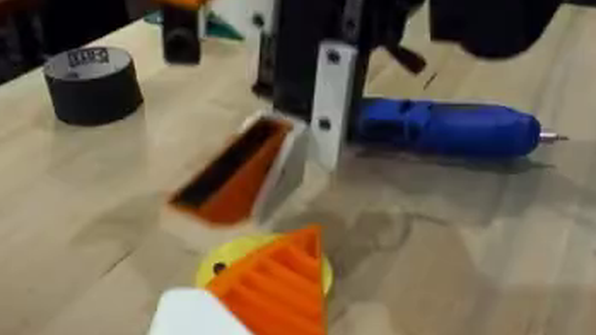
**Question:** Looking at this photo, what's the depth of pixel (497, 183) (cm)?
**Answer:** 51.6

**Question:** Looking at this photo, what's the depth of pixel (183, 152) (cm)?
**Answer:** 57.6

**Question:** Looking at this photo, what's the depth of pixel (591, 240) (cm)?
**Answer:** 45.0

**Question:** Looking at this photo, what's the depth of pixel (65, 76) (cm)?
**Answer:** 63.0

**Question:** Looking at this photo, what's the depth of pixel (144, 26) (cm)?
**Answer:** 86.8

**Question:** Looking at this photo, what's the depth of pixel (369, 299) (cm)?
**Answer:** 40.4

